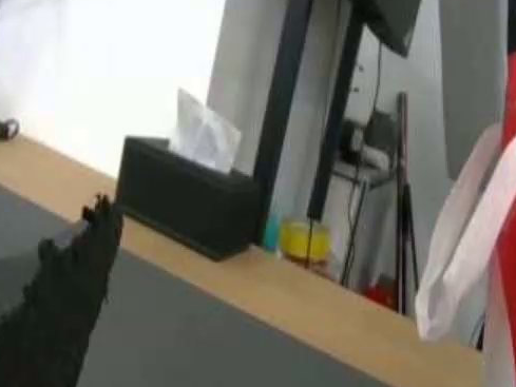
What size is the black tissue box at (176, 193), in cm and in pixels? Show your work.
Physical size ≈ 23.4 cm
Edge pixels: (121, 169), (255, 228)
Size in the image = sqrt((255 - 121)^2 + (228 - 169)^2) = 146 px
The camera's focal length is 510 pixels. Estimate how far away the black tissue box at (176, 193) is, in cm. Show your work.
Distance from the camera = focal length * physical size / size in the image = 510 * 23.4 / 146 = 81.7 cm
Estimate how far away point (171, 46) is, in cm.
97.1
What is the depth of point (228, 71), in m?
1.018
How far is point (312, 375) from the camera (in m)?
0.555
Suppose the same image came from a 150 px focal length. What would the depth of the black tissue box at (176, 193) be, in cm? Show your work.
Distance from the camera = focal length * physical size / size in the image = 150 * 23.4 / 146 = 24.0 cm
